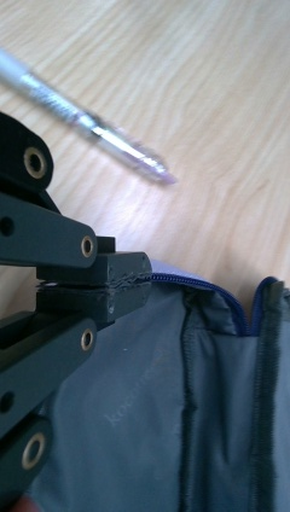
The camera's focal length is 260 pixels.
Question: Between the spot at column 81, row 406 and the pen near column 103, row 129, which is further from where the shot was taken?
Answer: the pen near column 103, row 129

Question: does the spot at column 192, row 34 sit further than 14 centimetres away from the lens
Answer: yes

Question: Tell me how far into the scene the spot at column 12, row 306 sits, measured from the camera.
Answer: 12.0 centimetres

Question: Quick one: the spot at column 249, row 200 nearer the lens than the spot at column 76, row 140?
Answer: no

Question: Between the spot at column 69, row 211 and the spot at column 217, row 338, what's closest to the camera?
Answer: the spot at column 69, row 211

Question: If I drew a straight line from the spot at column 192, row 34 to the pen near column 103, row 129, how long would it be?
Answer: 12.2 centimetres

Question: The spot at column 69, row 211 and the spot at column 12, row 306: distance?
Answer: 5.4 centimetres

